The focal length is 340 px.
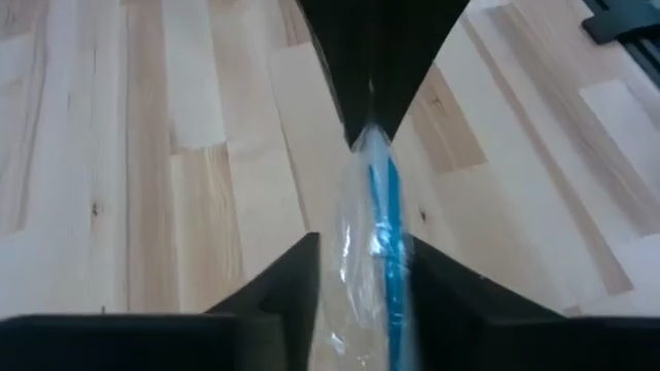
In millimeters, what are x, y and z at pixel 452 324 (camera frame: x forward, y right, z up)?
(68, 24, -28)

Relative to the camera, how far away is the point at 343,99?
0.302 ft

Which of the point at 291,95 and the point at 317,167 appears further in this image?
the point at 291,95

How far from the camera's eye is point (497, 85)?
10.25 inches

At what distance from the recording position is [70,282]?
0.224 meters

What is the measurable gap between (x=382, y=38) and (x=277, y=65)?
228 mm

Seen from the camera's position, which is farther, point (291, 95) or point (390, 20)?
point (291, 95)

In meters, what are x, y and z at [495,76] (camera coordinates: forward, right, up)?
(0.264, 0.130, 0.089)

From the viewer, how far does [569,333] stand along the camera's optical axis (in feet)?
0.129

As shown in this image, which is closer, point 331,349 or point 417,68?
point 417,68

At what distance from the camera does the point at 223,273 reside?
21.8 cm

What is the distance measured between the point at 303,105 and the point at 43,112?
0.231 metres

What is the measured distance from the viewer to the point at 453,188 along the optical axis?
0.749 feet

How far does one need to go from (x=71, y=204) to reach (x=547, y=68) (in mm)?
382

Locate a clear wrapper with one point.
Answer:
(381, 223)

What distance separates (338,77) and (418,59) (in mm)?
21

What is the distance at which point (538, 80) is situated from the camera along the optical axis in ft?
0.849

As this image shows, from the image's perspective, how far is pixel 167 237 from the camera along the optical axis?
0.759 ft
